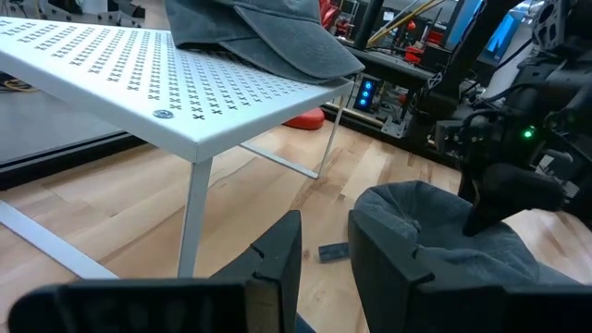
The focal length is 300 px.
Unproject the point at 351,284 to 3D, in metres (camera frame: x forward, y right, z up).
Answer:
(0.294, 0.051, -0.113)

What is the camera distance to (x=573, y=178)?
2.451 feet

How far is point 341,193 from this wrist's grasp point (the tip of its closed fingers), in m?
0.36

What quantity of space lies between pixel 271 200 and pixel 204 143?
0.26 metres

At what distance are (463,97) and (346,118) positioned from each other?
0.27 metres

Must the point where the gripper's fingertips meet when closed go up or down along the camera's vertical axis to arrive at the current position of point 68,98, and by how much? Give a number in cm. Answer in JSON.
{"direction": "up", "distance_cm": 5.8}

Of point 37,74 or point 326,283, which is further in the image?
point 326,283

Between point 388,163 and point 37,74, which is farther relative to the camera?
point 388,163

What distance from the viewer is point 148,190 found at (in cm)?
35.6

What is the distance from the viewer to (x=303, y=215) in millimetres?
384

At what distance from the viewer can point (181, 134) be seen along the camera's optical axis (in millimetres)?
144

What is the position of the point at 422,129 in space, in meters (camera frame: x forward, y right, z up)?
(0.712, 0.295, 0.093)

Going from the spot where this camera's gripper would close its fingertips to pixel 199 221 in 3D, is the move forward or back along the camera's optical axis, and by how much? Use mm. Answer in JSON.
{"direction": "forward", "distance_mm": 66}

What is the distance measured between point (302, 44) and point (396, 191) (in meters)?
0.23

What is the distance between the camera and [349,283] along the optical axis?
29.4 cm

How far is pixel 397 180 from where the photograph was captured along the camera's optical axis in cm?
56.8

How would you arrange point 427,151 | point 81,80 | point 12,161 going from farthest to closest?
point 427,151 → point 12,161 → point 81,80

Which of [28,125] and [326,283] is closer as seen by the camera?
[326,283]

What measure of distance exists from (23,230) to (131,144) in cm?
19.8

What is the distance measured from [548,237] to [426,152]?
0.954 feet

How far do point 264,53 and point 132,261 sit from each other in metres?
0.23

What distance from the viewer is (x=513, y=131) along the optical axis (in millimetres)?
329

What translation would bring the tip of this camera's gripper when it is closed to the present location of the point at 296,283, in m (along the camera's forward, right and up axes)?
(-0.021, -0.011, -0.015)

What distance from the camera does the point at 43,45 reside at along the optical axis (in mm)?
199

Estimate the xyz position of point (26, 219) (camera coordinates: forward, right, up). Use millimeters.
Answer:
(271, -249, -46)

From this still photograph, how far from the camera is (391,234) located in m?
0.08

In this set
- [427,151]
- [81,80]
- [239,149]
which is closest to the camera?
[81,80]
